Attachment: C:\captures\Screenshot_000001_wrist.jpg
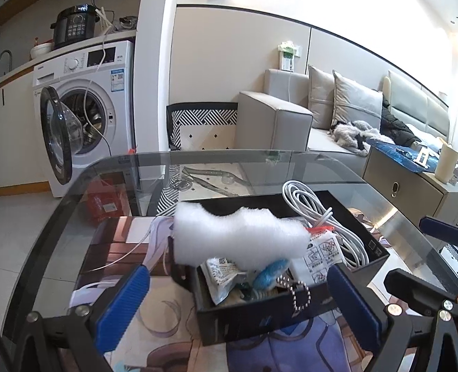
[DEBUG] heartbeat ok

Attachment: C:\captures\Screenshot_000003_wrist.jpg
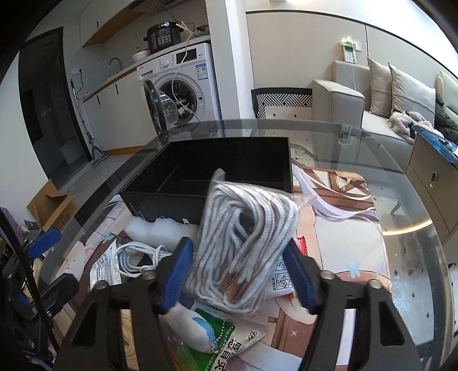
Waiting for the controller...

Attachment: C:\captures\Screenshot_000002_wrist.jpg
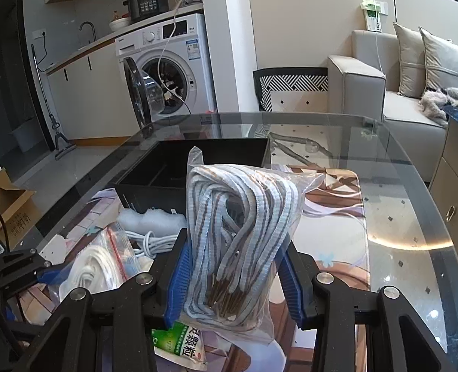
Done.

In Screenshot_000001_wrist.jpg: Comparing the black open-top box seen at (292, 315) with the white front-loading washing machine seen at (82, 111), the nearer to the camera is the black open-top box.
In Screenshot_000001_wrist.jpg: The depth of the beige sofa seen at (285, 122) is 866 mm.
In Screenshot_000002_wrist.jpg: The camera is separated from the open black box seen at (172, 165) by 366 mm.
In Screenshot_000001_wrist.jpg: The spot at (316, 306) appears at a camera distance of 152 mm.
